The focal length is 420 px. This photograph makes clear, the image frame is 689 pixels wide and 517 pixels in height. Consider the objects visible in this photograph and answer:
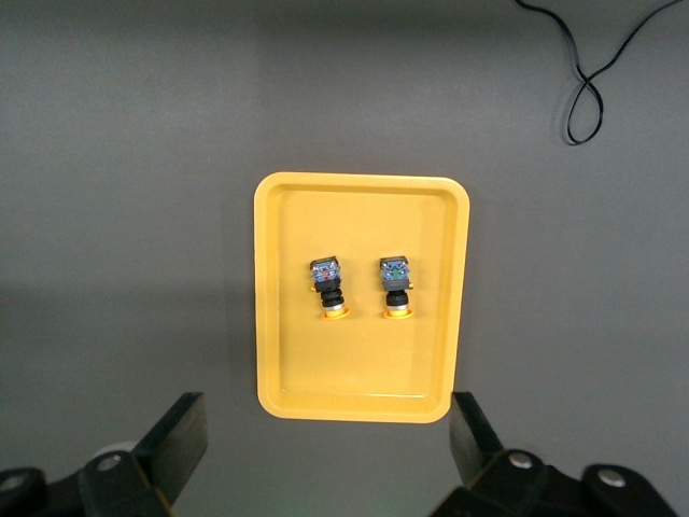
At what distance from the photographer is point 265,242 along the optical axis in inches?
20.57

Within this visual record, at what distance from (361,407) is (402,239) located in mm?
240

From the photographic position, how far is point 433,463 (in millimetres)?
614

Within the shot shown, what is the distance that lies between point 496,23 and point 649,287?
15.46 inches

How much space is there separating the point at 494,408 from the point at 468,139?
1.229 ft

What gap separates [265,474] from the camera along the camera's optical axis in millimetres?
626

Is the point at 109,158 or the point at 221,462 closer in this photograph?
the point at 109,158

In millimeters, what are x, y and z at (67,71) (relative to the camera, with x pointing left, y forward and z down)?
(348, 513, -234)

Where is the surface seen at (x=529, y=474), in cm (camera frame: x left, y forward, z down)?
(-4.3, 9.8, 5.1)

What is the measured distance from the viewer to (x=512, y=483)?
0.096m

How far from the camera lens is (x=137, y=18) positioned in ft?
1.633

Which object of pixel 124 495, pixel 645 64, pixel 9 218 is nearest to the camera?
pixel 124 495

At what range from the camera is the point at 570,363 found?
574mm

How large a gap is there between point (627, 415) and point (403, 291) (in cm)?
37.8

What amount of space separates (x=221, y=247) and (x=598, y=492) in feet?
1.699

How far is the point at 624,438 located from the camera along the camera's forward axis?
0.596 metres

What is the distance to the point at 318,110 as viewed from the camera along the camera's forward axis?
0.514m

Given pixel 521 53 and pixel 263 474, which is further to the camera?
pixel 263 474

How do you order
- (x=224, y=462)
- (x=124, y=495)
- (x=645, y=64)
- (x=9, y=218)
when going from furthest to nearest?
1. (x=224, y=462)
2. (x=9, y=218)
3. (x=645, y=64)
4. (x=124, y=495)

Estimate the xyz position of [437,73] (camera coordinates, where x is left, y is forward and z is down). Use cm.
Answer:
(-10.9, 50.1, -22.5)

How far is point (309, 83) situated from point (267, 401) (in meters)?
0.420

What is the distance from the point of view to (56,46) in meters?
0.507
